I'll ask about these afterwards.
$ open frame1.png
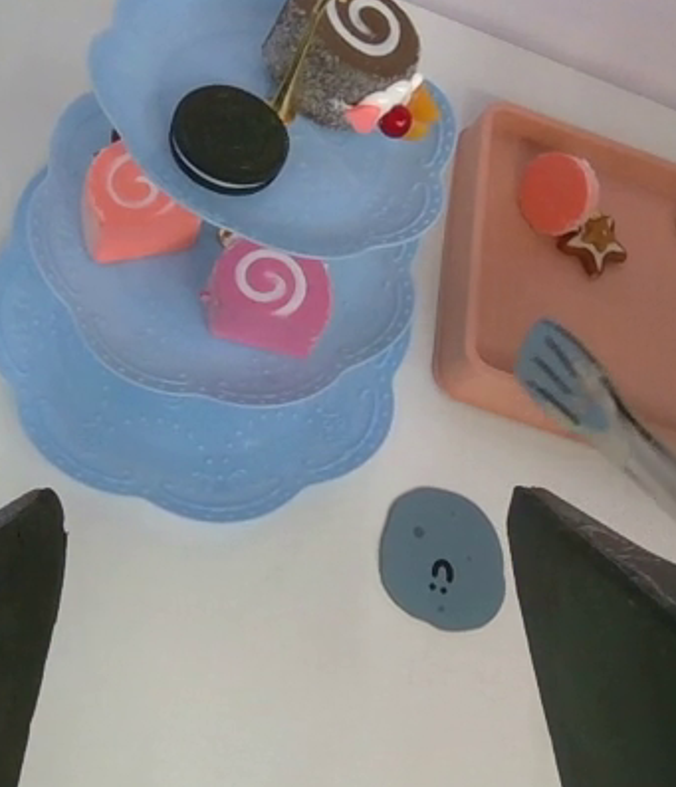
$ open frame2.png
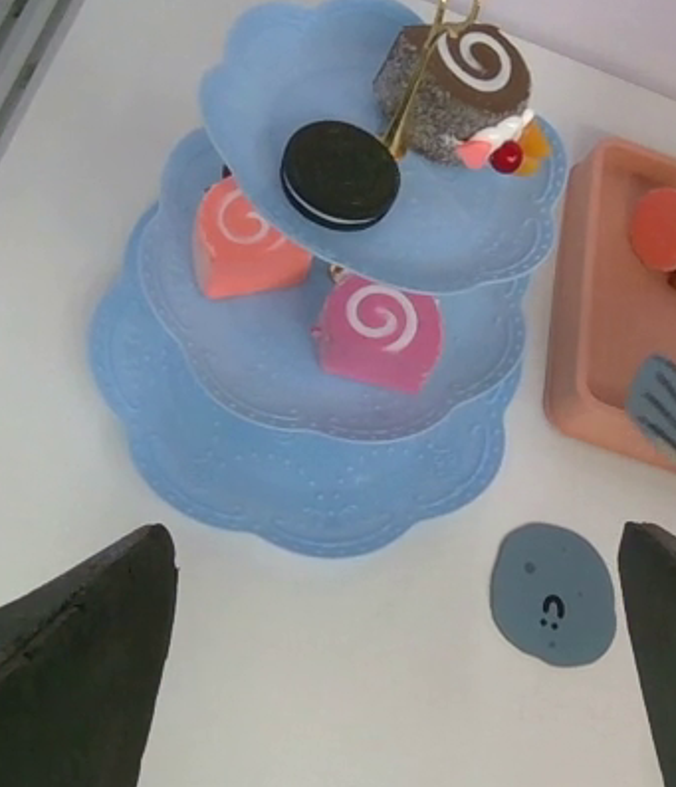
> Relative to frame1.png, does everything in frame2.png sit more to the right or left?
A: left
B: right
B
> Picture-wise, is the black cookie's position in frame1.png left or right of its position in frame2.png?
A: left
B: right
A
